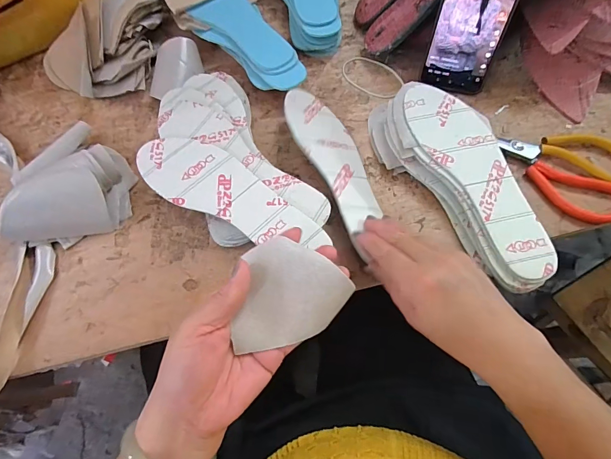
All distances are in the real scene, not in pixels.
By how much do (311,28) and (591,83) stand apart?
13.71 inches

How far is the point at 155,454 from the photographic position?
0.808 feet

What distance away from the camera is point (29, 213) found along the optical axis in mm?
362

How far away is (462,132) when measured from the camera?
37.8 cm

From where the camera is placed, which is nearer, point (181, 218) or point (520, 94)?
point (181, 218)

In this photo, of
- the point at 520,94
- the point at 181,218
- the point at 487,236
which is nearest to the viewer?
the point at 487,236

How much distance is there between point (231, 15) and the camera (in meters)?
0.47

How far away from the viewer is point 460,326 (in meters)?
0.27

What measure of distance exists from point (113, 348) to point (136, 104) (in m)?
0.30

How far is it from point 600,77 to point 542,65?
66 mm

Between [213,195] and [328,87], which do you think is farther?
[328,87]

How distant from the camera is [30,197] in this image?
36.1 centimetres

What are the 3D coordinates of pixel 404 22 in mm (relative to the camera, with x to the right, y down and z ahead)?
(120, -252, 436)

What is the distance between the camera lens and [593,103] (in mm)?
427

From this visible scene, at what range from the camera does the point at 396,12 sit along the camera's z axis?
446 millimetres

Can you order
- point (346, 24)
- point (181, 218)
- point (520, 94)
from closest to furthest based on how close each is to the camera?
point (181, 218) → point (520, 94) → point (346, 24)

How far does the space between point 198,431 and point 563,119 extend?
1.632 ft

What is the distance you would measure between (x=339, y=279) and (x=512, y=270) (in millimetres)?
172

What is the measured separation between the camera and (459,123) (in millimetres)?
382

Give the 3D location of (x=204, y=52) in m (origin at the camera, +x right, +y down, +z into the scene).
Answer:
(-0.140, -0.245, 0.495)

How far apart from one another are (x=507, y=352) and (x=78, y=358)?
0.37m

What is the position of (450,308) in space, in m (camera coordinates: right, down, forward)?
(0.108, 0.059, 0.267)

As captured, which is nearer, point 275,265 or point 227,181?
point 275,265
